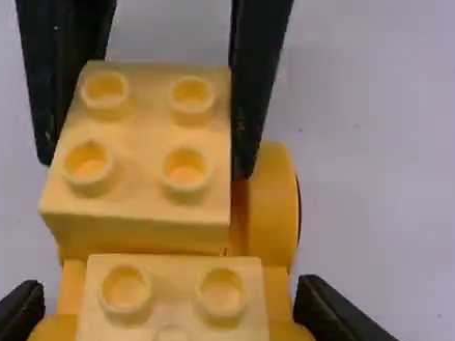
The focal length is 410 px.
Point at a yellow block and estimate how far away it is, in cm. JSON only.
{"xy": [139, 183], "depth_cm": 7.2}
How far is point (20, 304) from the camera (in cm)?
7.9
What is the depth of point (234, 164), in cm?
8.4
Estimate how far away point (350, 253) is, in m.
0.12
